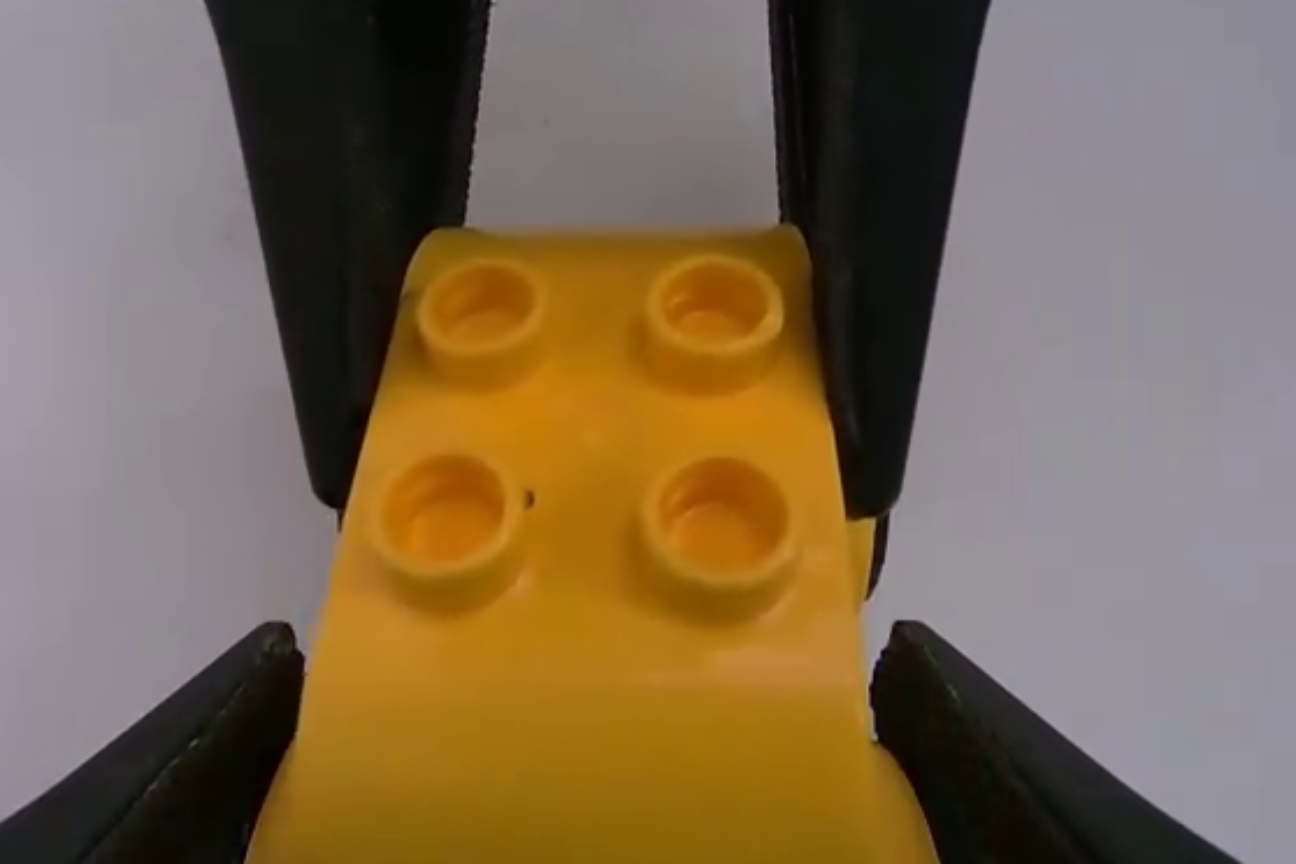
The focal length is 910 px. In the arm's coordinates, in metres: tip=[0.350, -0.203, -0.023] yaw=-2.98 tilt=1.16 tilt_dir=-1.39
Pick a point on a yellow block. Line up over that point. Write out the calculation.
Yellow block: at (586, 688)
Going straight down, the gripper lands at: (577, 678)
Error right in the picture: about 0.002 m
Error up in the picture: about -0.014 m
Picture right, in the arm's axes = (cos(yaw), sin(yaw)) = (cos(-2.98), sin(-2.98)) = (-0.987, -0.161)
Picture up, in the arm's axes = (-sin(yaw), cos(yaw)) = (0.161, -0.987)
Move = error right * picture right + error up * picture up = 0.002 * (-0.987, -0.161) + (-0.014) * (0.161, -0.987) = (-0.004, 0.013) m
Goal = tip + move = (0.350, -0.203) + (-0.004, 0.013) = (0.346, -0.190) m
Distance to move = sqrt((-0.004)^2 + 0.013^2) = 0.014 m
Already lined up (within 0.02 m)? 0.014 < 0.02, so yes
